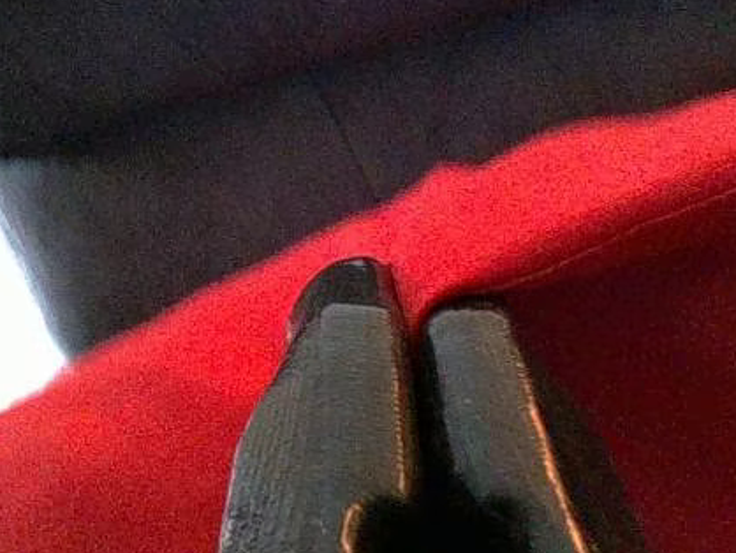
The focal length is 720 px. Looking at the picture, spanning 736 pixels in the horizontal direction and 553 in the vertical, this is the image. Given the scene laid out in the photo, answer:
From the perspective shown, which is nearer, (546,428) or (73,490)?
(546,428)

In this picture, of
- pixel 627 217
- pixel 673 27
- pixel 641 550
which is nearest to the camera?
pixel 641 550

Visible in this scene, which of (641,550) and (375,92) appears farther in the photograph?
(375,92)

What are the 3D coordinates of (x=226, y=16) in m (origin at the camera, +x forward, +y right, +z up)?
(0.438, -0.089, 0.163)

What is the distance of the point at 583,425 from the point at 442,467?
0.047ft

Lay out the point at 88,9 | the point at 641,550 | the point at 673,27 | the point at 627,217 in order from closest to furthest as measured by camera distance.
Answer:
the point at 641,550
the point at 627,217
the point at 88,9
the point at 673,27

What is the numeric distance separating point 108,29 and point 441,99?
0.730 feet

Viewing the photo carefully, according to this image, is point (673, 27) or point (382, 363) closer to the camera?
point (382, 363)

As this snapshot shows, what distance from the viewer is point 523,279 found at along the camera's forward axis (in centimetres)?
7.8

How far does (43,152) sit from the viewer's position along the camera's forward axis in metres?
0.480

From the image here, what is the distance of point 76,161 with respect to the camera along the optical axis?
0.484m

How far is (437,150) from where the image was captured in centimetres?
49.7

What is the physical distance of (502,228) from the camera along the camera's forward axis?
8.4cm

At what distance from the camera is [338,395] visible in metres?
0.063

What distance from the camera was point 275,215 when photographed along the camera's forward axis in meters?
0.496

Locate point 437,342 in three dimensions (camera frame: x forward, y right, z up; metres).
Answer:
(0.073, 0.007, -0.007)

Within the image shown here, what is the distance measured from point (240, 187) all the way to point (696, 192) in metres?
0.433

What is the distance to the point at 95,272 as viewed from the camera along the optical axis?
499mm

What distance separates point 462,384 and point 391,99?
0.441m

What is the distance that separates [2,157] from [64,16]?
11.9 cm

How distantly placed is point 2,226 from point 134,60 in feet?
0.554

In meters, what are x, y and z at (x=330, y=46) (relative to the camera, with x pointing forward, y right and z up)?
(0.461, -0.025, 0.150)

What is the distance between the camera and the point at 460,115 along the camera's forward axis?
493mm
